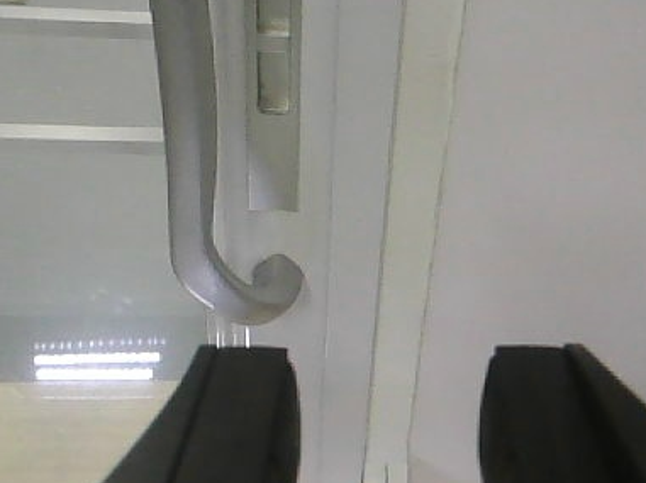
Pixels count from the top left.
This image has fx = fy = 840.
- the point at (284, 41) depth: 15.8 inches.
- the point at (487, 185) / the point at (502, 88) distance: 2.4 inches.
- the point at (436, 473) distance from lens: 24.0 inches.
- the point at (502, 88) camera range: 17.0 inches.
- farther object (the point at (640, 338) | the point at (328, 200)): The point at (640, 338).
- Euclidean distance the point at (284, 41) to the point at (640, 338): 12.2 inches.
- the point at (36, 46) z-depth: 16.6 inches.
